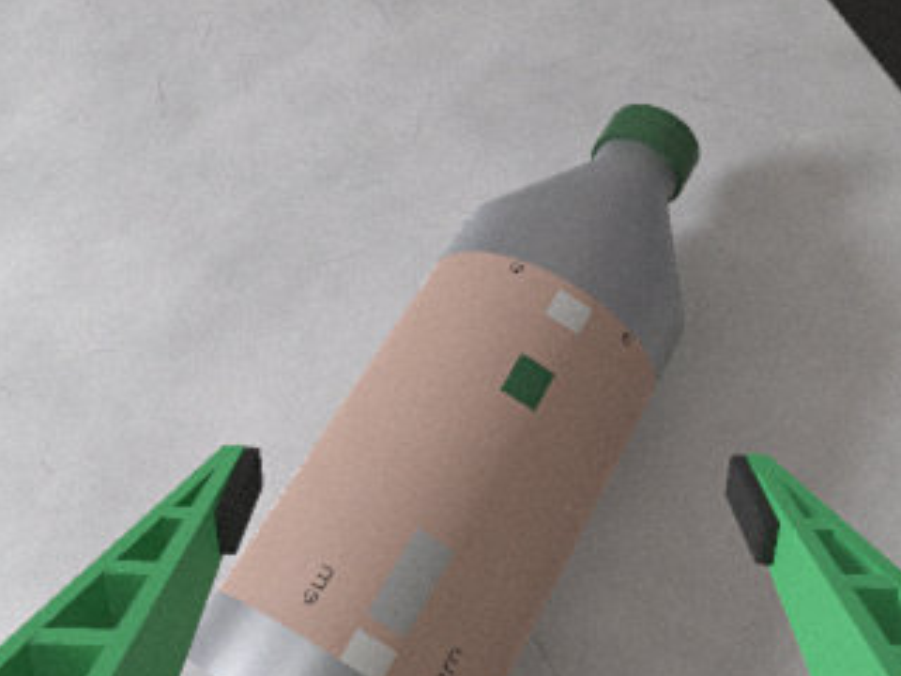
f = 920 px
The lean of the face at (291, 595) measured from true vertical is 86 deg.
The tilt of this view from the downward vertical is 37 deg.
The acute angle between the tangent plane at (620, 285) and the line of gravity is 45 deg.
